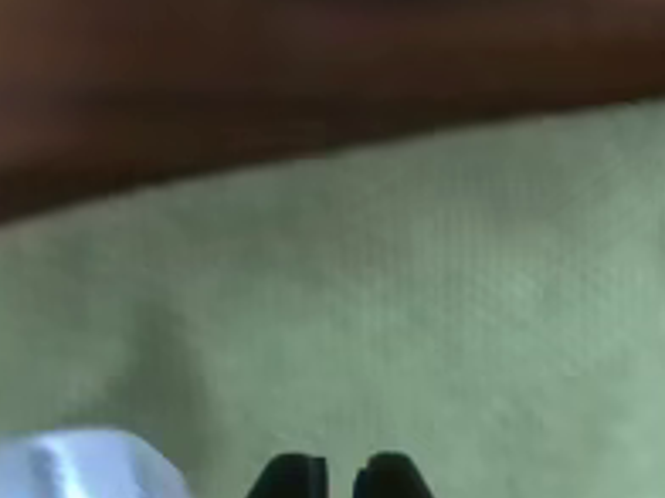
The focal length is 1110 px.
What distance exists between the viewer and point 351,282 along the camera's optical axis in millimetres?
167

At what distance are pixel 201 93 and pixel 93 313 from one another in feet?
0.127

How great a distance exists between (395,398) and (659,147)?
5.9 centimetres

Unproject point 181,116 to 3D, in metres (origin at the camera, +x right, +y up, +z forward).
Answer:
(-0.024, 0.021, 0.174)

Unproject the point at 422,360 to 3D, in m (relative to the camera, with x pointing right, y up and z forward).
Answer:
(0.013, -0.016, 0.168)

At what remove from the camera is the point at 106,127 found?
0.566ft

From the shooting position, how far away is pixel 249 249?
0.549 ft

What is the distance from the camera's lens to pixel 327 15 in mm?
178

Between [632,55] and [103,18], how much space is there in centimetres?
8.9

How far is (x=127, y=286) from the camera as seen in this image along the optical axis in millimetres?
164

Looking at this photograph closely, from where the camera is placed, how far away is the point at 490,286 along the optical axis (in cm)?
16.9

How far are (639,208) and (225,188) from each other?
0.214ft

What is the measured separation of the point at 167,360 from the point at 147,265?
0.014 m

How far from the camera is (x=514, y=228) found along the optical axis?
17.1cm

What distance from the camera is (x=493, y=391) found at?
0.170m

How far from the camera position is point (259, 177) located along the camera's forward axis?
0.172 metres

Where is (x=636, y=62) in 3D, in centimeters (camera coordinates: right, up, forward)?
(5.2, 3.2, 18.6)
